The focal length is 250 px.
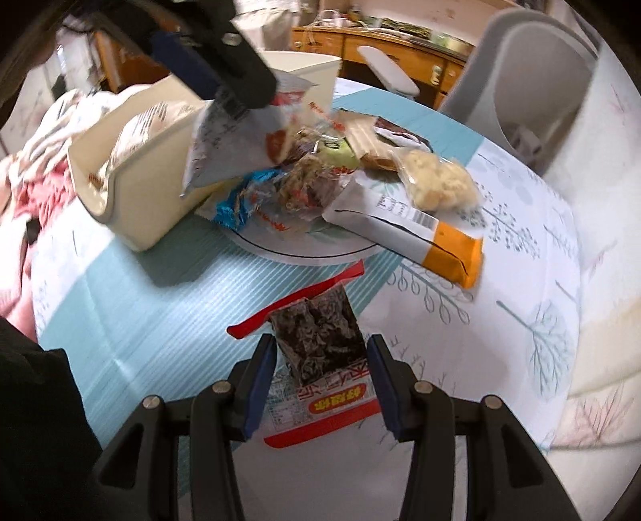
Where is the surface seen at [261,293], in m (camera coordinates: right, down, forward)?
(-0.041, 0.023, 0.166)

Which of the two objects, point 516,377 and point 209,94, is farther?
point 516,377

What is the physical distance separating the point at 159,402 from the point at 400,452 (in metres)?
0.137

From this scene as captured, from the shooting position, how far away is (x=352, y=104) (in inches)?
13.05

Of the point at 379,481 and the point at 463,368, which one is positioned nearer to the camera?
the point at 379,481

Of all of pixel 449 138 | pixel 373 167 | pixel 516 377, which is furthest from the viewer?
pixel 449 138

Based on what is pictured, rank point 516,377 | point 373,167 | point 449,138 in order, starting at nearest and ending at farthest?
point 516,377
point 373,167
point 449,138

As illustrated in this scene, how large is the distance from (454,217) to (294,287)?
0.164m

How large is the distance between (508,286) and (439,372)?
0.359ft

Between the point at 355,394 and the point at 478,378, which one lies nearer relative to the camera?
the point at 355,394

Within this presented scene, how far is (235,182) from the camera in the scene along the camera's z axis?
0.208 meters

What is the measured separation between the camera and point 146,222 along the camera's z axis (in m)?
0.159

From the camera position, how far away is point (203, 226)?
7.71 inches

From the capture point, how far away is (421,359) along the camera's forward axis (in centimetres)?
14.4

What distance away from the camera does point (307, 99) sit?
0.235m

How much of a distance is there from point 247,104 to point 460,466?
0.241 metres

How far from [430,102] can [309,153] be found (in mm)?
1025

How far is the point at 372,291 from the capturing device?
0.554ft

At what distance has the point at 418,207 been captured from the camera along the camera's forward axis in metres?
0.197

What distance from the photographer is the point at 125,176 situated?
12.1cm

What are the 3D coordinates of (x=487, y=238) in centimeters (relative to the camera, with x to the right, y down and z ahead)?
(16.2, -2.5, 20.0)

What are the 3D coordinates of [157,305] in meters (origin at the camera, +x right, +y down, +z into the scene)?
(-0.126, 0.033, 0.157)

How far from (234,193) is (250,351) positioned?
12.5cm
